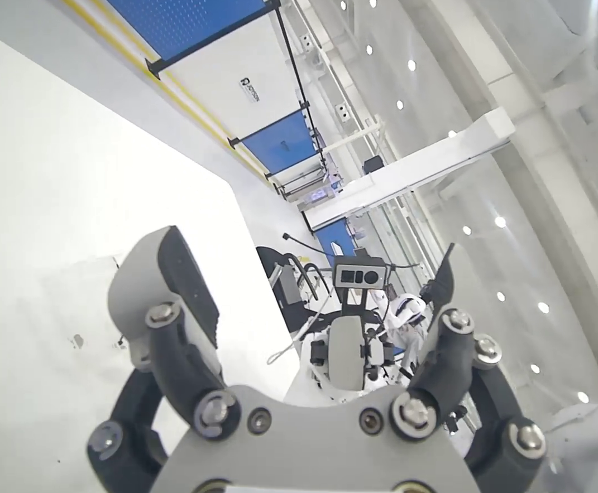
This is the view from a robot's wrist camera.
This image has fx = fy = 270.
In camera coordinates, the spot at (x=185, y=117) has a depth of 2.4 metres.
The vector from the spot at (x=517, y=134) to the spot at (x=425, y=254) has a length of 2.9 metres.
The depth of the spot at (x=293, y=102) is 3.1 metres.
In camera coordinates, the spot at (x=76, y=250) has a depth of 0.3 metres.
